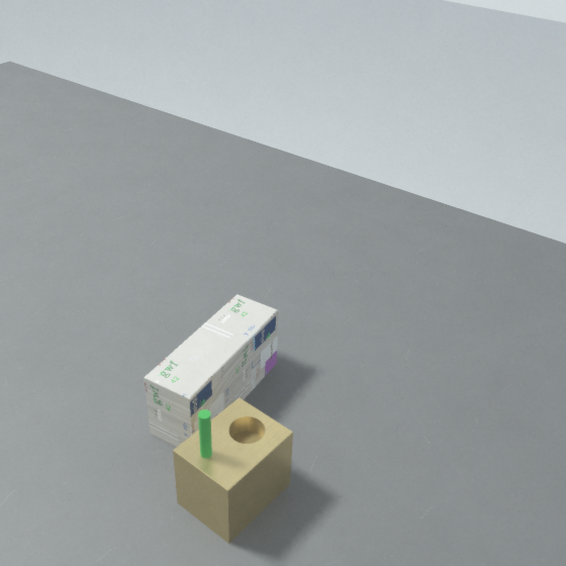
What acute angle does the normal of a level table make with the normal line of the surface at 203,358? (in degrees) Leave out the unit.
0
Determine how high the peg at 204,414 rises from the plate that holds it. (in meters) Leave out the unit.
0.04
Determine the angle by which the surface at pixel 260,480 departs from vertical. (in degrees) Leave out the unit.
0
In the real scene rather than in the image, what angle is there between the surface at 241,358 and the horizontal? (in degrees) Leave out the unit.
90
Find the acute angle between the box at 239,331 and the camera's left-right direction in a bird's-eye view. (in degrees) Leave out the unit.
60
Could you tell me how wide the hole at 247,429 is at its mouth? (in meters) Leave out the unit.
0.03
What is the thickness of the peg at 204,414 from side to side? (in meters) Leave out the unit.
0.01
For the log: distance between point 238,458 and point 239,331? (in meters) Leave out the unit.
0.15
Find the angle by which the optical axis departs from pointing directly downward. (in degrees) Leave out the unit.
55
